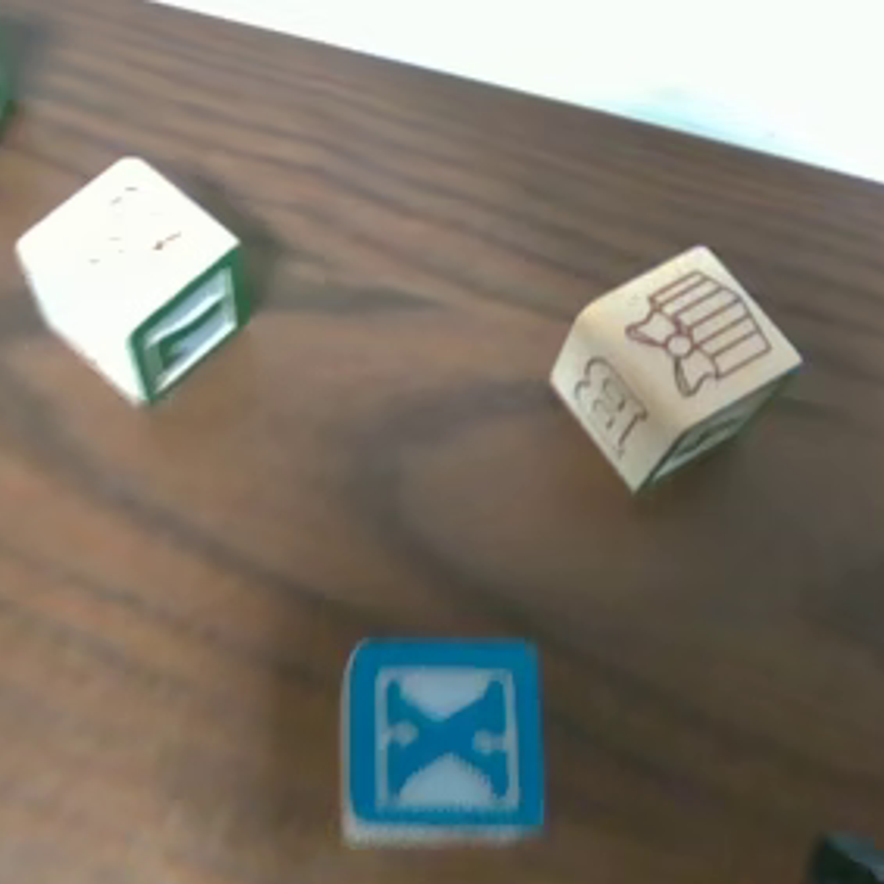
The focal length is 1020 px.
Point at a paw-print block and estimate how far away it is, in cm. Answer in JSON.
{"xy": [676, 360], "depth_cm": 18.5}
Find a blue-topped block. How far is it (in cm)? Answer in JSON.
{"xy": [438, 744], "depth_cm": 15.9}
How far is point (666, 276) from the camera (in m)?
0.19
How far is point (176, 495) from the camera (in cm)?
20.6
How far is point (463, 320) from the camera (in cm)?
22.0
